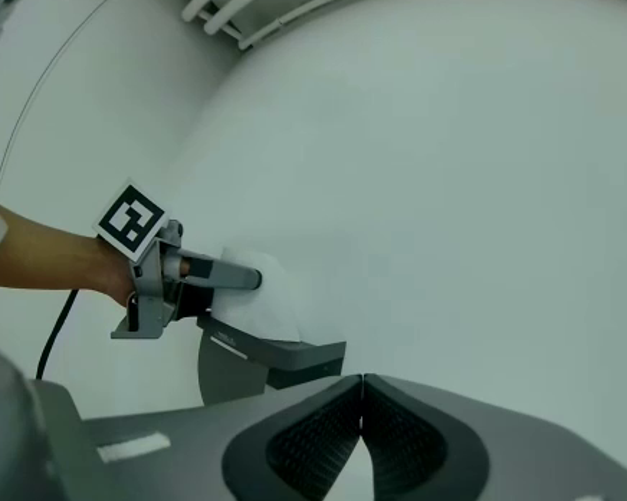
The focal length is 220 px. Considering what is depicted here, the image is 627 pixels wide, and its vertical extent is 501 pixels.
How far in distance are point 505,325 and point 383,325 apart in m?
0.15

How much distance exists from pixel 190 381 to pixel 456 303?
2.031 feet

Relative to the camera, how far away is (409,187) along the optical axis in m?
0.28

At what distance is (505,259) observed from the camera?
0.18m

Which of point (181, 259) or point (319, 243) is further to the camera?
point (319, 243)

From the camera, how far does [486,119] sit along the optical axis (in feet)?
0.76

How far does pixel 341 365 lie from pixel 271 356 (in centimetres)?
10.7

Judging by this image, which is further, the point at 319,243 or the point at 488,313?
the point at 319,243

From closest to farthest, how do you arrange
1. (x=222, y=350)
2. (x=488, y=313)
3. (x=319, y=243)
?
(x=488, y=313), (x=222, y=350), (x=319, y=243)

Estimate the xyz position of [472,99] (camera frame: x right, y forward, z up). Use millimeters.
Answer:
(234, 252, 253)

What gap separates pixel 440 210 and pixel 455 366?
0.20 meters

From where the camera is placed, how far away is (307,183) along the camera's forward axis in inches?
16.24

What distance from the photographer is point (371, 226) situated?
29.9 centimetres

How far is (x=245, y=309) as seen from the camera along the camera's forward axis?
258mm

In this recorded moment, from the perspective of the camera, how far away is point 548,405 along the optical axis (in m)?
0.11

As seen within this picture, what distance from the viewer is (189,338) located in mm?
519

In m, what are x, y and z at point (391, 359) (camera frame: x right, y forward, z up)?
(0.092, 0.235, -0.136)

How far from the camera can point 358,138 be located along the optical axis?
36.8 cm

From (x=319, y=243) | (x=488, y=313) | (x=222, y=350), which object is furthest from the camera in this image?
(x=319, y=243)

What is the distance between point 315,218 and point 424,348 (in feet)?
0.85

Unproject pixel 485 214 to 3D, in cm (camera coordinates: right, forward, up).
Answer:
(20.1, 20.7, 4.9)

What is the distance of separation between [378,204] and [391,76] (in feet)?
1.03

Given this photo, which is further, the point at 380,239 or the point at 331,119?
the point at 331,119
